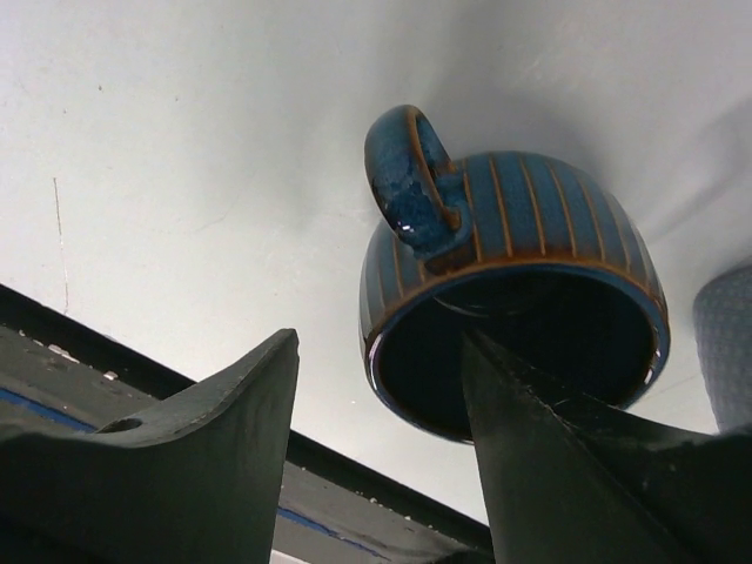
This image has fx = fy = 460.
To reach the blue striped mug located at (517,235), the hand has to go right.
